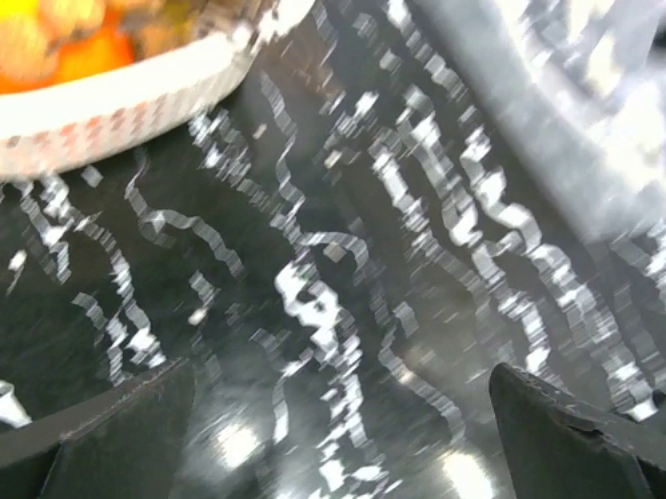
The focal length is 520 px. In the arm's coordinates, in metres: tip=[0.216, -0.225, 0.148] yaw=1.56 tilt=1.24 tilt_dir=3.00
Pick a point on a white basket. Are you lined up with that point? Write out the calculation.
White basket: pixel (55, 130)
Going straight down, the gripper lands at: (250, 432)
Error right in the picture ≈ -0.099 m
Error up in the picture ≈ 0.099 m
Picture right, in the arm's axes = (cos(yaw), sin(yaw)) = (cos(1.56), sin(1.56)) = (0.011, 1.000)
Picture up, in the arm's axes = (-sin(yaw), cos(yaw)) = (-1.000, 0.011)
Move = error right * picture right + error up * picture up = -0.099 * (0.011, 1.000) + 0.099 * (-1.000, 0.011) = (-0.100, -0.098) m
Goal = tip + move = (0.216, -0.225) + (-0.100, -0.098) = (0.116, -0.323) m
Length of the move = sqrt((-0.100)^2 + (-0.098)^2) = 0.140 m
Lined up (within 0.02 m)? 0.140 >= 0.02, so no
